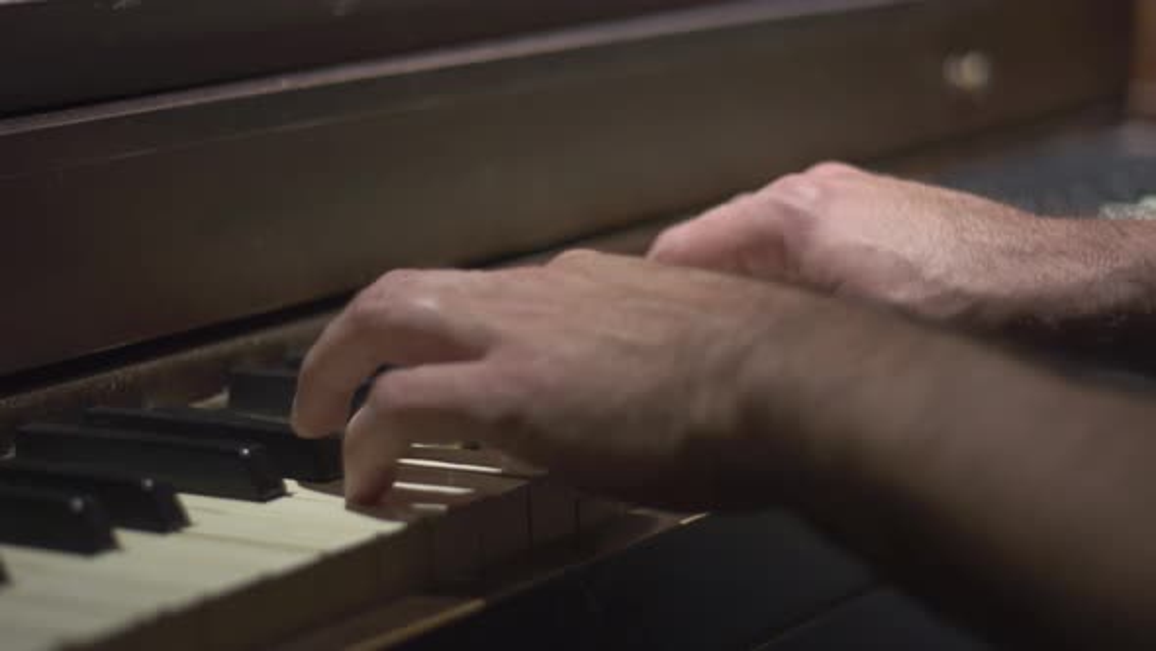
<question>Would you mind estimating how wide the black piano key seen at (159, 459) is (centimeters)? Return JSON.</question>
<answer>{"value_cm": 1.1}</answer>
